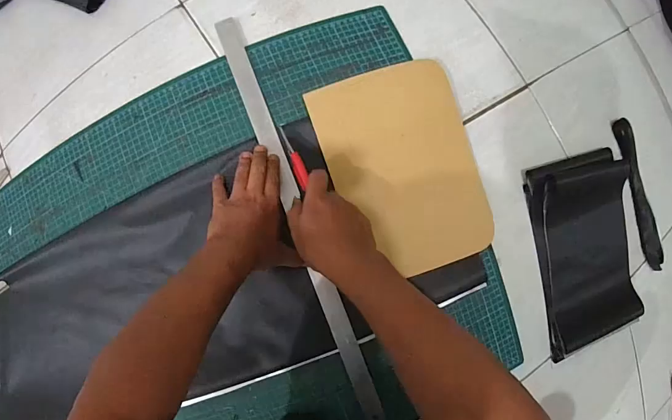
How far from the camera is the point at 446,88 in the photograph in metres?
0.50

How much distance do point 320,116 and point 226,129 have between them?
0.13m

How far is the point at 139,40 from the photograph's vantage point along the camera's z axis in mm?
493

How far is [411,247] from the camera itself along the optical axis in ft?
1.64

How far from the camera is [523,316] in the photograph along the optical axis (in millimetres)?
521

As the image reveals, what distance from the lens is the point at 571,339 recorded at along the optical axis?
502mm

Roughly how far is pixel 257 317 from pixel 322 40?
40.1 cm

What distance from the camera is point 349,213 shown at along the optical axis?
392 millimetres

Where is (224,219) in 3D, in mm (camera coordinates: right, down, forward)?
(-123, 10, 406)

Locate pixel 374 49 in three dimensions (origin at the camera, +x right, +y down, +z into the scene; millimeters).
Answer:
(58, -236, 519)

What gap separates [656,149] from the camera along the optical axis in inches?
21.68

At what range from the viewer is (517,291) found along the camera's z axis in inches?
20.53

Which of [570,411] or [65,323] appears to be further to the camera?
[570,411]

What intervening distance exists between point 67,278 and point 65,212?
0.10 metres

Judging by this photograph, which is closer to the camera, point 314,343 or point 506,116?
point 314,343

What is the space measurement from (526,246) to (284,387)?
414mm

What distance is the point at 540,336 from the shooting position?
1.714 feet

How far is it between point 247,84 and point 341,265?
29.4cm

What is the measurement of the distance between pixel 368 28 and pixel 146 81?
336 mm

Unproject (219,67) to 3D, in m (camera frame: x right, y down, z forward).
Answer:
(-0.161, -0.206, 0.497)
